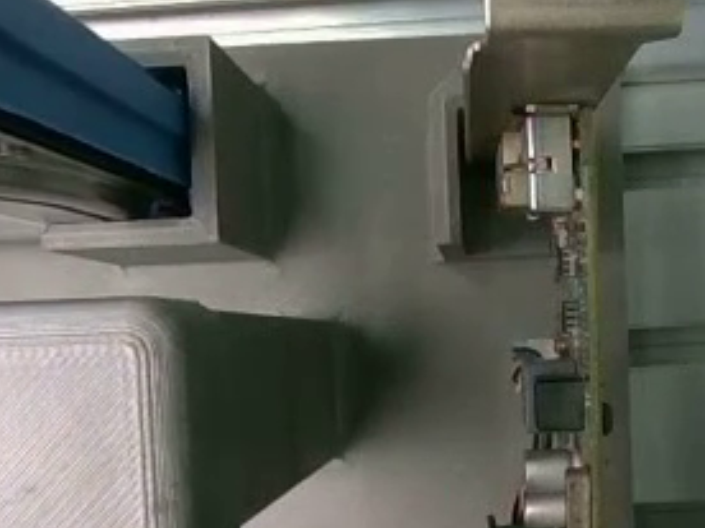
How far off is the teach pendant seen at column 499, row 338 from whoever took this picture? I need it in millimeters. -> not in this picture
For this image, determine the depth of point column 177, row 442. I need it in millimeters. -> 87 millimetres
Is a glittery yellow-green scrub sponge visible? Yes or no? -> no
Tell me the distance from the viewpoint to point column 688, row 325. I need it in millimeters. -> 218 millimetres
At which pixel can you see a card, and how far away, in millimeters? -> column 560, row 399, 146 millimetres
